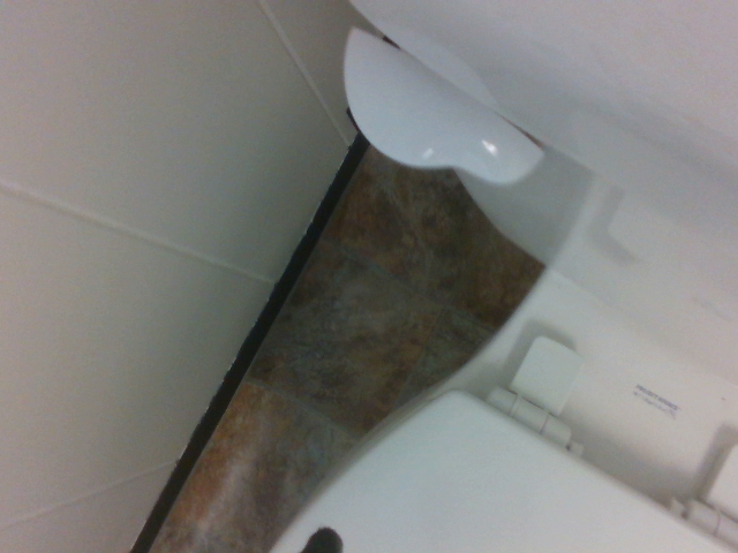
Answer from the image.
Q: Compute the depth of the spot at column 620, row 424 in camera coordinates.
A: 476 millimetres
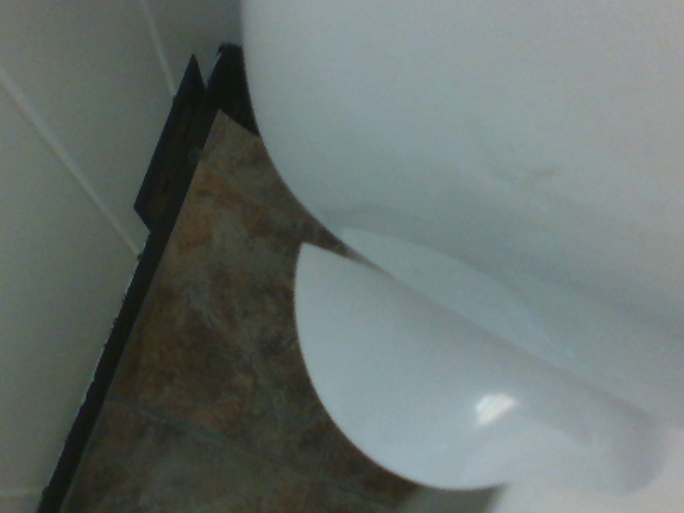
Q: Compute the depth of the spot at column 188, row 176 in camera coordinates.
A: 785 millimetres
